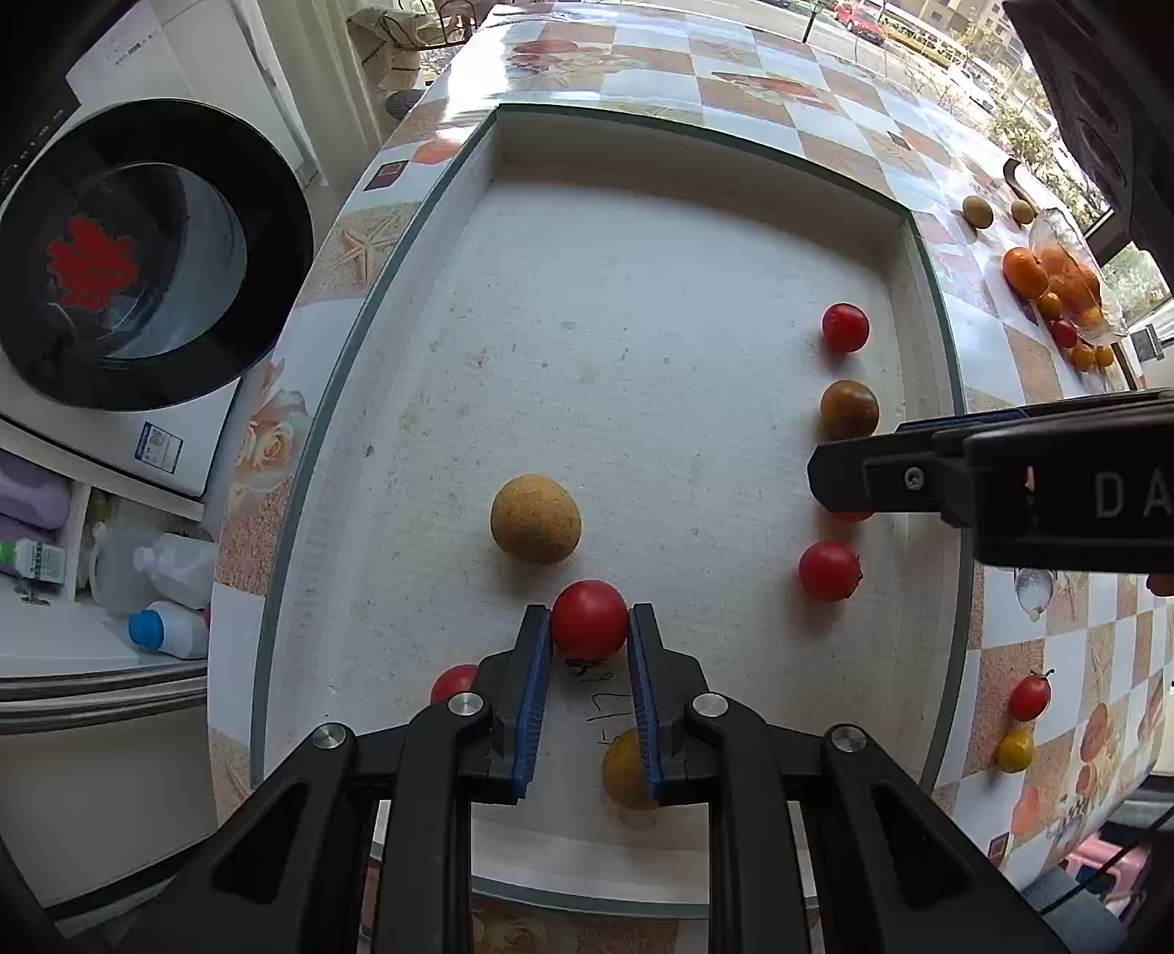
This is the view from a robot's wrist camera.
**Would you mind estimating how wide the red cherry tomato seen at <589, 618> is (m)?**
0.021 metres

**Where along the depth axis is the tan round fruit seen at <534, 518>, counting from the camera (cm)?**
11.8 centimetres

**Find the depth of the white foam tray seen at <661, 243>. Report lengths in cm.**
16.8 centimetres

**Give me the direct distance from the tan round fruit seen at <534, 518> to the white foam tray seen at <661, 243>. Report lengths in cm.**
13.2 centimetres

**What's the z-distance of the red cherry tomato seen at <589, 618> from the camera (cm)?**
11.4 centimetres

